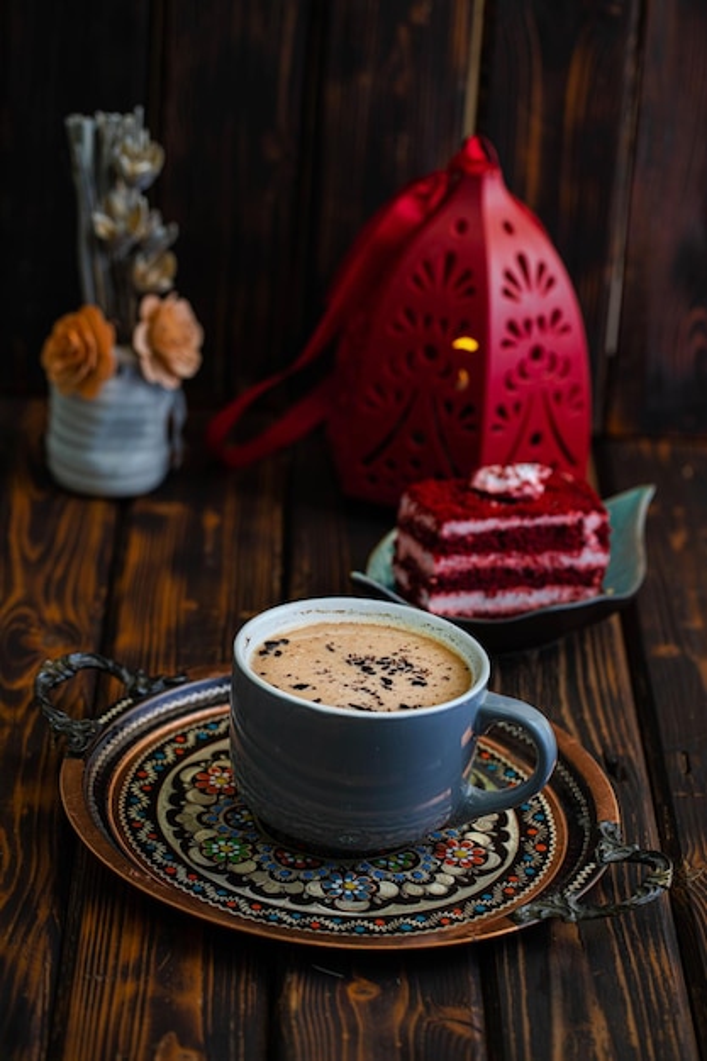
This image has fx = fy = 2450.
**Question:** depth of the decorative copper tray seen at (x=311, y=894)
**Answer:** Approximately 89.3 centimetres.

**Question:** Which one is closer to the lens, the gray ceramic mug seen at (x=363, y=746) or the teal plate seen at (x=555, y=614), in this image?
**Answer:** The gray ceramic mug.

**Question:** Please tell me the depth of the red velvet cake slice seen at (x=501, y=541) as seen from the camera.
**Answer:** Approximately 110.8 centimetres.

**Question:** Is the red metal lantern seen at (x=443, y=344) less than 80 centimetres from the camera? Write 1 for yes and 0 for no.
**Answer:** 0

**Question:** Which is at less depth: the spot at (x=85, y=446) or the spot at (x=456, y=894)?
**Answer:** The spot at (x=456, y=894).

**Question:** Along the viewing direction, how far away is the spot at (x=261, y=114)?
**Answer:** Approximately 132.5 centimetres.

